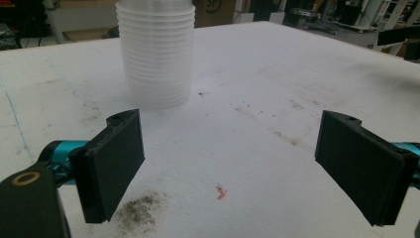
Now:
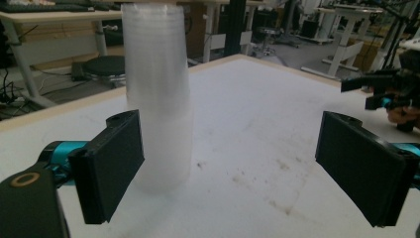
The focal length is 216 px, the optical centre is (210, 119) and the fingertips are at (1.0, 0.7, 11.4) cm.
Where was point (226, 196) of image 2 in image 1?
[225, 121]
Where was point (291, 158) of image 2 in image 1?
[307, 100]
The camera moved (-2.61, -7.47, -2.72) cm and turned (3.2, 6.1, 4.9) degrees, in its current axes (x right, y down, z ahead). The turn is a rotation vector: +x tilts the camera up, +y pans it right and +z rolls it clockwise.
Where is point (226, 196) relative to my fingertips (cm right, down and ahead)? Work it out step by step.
In image 1: (225, 121)
Lens distortion: small
With the camera's turn undone = (225, 121) rotated by (-3.2, -6.1, -4.9) degrees = (203, 133)
Shift in y = 133 - 196 = -63 px
Pixels from centre = 133 - 119 = 14 px
Depth = (focal length × move down - pixels from centre × move ahead) / shift = (216 × (-7.47) - 14 × (-2.72)) / (-63) = (-1613.52 - (-38.08)) / (-63) = -1575.44 / (-63) = 25.0 cm
Right of the camera = (x - centre x) × depth / focal length = (226 - 210) × 25.0 / 216 = 1.9 cm
Down from the camera = (y - centre y) × depth / focal length = (196 - 119) × 25.0 / 216 = 8.9 cm
Offset = (right, down, depth) - fingertips = (1.9, 8.9, 25.0) - (1.0, 0.7, 11.4) = (0.9, 8.2, 13.6) cm
Between the fingers? no
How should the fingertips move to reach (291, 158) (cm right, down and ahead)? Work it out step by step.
In image 1: (307, 100)
Lens distortion: small
With the camera's turn undone = (307, 100) rotated by (-3.2, -6.1, -4.9) degrees = (279, 106)
Shift in y = 106 - 158 = -52 px
Pixels from centre = 106 - 119 = -13 px
Depth = (focal length × move down - pixels from centre × move ahead) / shift = (216 × (-7.47) - (-13) × (-2.72)) / (-52) = (-1613.52 - 35.36) / (-52) = -1648.88 / (-52) = 31.7 cm
Right of the camera = (x - centre x) × depth / focal length = (291 - 210) × 31.7 / 216 = 11.9 cm
Down from the camera = (y - centre y) × depth / focal length = (158 - 119) × 31.7 / 216 = 5.7 cm
Offset = (right, down, depth) - fingertips = (11.9, 5.7, 31.7) - (1.0, 0.7, 11.4) = (10.9, 5.0, 20.3) cm
Between the fingers? no
